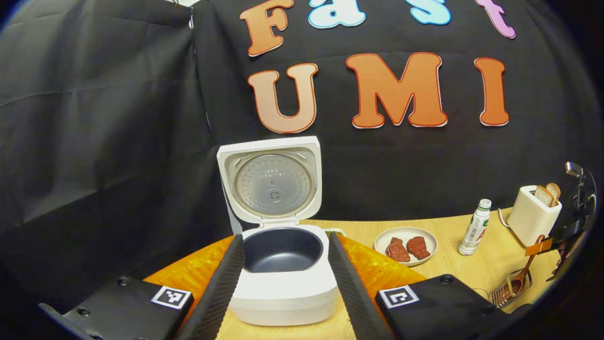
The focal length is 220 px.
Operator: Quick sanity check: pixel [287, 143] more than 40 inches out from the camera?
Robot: no
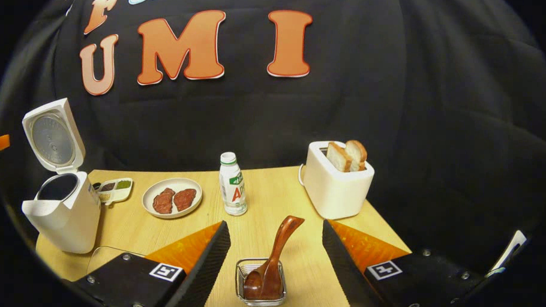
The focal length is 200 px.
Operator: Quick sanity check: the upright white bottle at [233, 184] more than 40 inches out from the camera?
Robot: no
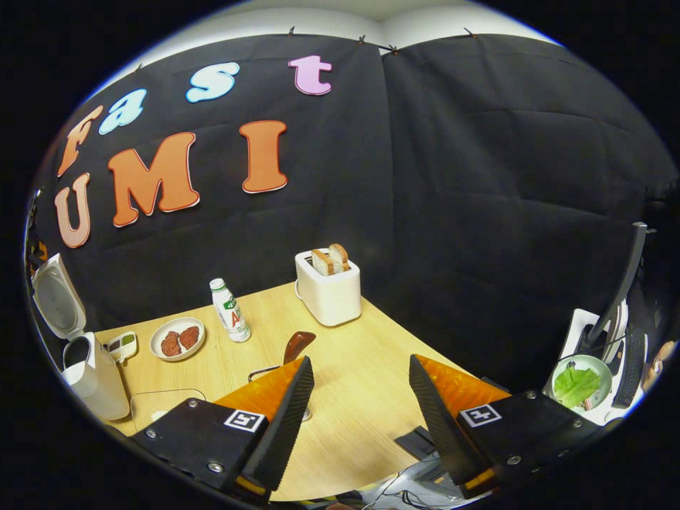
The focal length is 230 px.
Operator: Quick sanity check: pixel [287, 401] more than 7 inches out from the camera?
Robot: no
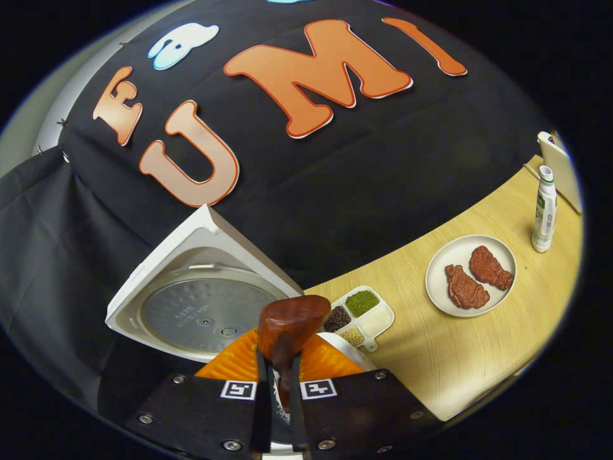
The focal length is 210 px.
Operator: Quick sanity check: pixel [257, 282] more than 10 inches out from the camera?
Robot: no
